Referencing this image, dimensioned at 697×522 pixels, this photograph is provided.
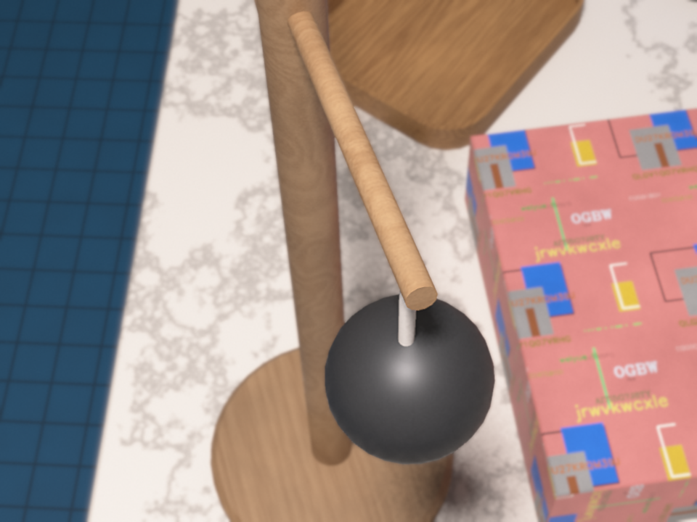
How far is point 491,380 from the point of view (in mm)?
284

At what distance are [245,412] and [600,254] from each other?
0.173 metres

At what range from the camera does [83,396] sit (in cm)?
128.4

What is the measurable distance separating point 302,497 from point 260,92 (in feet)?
0.781

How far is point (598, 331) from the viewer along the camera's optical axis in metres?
0.530

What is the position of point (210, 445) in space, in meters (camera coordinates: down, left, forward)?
(0.082, 0.061, 0.553)

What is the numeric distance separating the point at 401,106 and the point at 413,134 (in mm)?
21

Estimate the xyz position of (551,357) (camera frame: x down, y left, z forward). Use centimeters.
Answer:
(4.0, -8.5, 52.4)

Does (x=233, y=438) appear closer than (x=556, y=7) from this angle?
Yes

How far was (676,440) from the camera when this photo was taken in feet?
1.650

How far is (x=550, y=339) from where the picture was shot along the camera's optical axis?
52.8 cm

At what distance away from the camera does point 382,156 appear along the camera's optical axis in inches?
25.51

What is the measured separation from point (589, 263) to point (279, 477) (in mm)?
165

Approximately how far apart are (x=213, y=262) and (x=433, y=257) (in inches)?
4.30

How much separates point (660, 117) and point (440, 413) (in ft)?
1.168

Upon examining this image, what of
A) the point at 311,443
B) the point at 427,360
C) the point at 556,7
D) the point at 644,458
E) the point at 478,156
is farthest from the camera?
the point at 556,7

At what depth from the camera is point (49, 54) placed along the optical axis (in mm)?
1530

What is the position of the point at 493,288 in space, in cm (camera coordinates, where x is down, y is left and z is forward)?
(1.3, -6.7, 57.9)

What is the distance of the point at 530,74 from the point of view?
2.179 ft

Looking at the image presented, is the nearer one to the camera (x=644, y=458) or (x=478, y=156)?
(x=644, y=458)

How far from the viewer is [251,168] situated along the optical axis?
25.43 inches

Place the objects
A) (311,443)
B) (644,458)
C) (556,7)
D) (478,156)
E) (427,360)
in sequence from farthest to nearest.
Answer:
(556,7), (478,156), (311,443), (644,458), (427,360)

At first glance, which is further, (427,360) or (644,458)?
(644,458)
